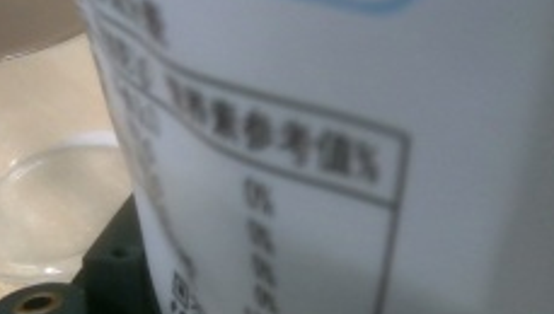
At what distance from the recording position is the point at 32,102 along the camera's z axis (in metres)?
0.129

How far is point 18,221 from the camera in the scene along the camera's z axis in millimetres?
147

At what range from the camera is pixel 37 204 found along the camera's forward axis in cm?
14.5

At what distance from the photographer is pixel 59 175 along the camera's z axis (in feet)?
0.469

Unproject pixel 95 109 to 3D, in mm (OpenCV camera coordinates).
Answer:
(-48, -12, 140)

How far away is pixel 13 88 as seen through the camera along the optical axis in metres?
0.124

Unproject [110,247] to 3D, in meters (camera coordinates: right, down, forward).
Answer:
(-0.026, 0.014, 0.082)

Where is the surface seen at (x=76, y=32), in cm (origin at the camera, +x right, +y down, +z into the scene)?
(-4.7, -2.9, 12.5)

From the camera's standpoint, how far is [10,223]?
14.7 cm

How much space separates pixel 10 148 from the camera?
134mm

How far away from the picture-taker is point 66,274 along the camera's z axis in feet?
0.532

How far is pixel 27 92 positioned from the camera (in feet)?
0.413
